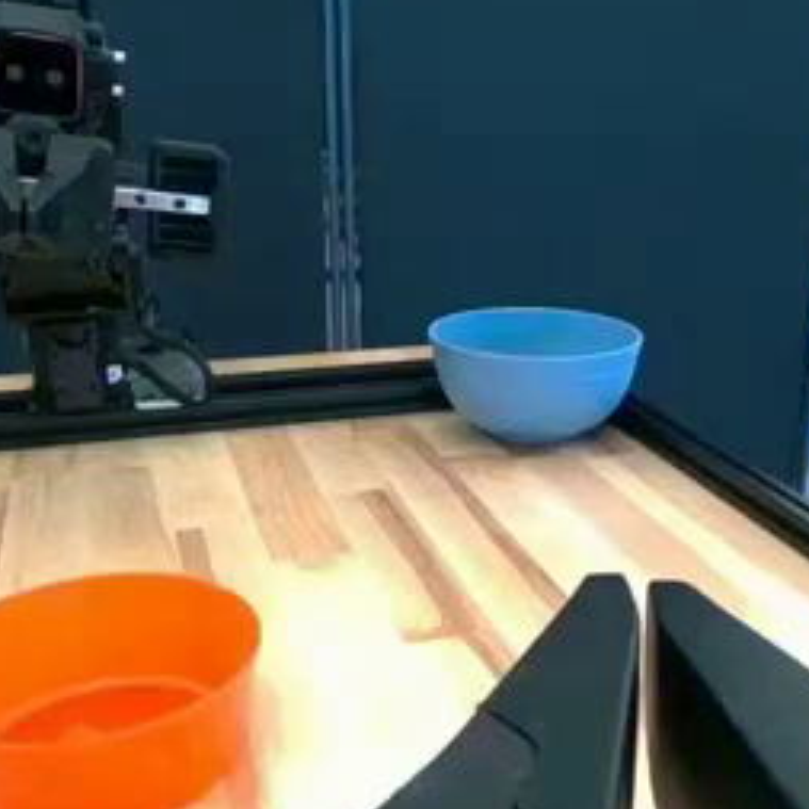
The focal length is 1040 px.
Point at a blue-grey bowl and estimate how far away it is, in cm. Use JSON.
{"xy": [532, 362], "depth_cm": 71.3}
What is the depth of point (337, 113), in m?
1.649
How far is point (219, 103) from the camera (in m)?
1.586
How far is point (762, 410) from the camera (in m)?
2.110
